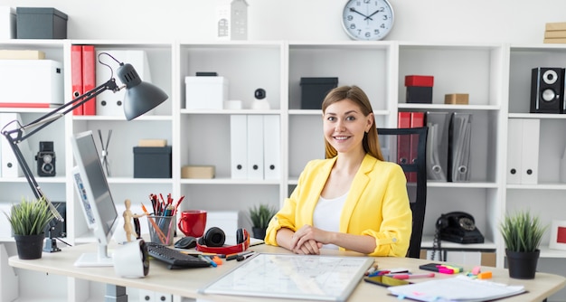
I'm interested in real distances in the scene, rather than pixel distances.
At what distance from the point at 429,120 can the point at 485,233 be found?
2.79ft

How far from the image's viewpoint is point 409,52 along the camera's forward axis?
383 cm

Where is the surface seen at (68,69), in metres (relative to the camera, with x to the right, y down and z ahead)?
(-1.27, -0.48, 3.59)

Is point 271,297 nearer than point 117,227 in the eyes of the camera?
Yes

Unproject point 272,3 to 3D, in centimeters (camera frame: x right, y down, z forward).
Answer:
(-7, -93, 381)

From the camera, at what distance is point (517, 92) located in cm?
381

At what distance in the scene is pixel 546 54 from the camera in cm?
379

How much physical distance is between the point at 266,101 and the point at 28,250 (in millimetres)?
1917

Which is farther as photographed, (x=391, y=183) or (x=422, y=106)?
(x=422, y=106)

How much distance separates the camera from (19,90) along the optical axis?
361cm

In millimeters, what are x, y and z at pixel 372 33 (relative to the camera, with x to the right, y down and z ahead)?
(544, -721, 3713)

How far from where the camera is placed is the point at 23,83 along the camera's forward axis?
11.8ft

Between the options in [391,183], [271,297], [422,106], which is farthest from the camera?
[422,106]

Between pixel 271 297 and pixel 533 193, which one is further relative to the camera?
pixel 533 193

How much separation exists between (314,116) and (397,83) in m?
0.60

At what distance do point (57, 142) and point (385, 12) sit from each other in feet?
7.34

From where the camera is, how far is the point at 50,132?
3916mm

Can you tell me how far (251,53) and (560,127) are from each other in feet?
6.58

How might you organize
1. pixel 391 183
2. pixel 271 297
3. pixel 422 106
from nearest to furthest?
1. pixel 271 297
2. pixel 391 183
3. pixel 422 106

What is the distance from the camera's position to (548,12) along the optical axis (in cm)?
377

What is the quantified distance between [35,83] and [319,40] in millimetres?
1736

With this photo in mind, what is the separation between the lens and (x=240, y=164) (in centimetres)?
365

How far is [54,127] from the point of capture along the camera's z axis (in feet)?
12.8
